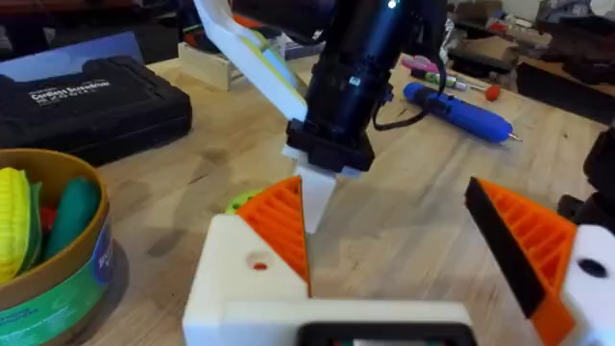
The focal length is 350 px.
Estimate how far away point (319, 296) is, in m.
0.322
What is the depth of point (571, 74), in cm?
146.6
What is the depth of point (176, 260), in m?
0.327
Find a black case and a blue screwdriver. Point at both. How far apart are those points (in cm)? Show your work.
Black case: at (103, 113), depth ≈ 39.3 cm
Blue screwdriver: at (468, 116), depth ≈ 61.2 cm
Offset in the image plane ≈ 51.3 cm
Depth offset = 61.2 - 39.3 = 21.9 cm
Straight-line distance = √(offset in the image plane² + depth offset²) = √(51.3² + 21.9²) = 55.8 cm
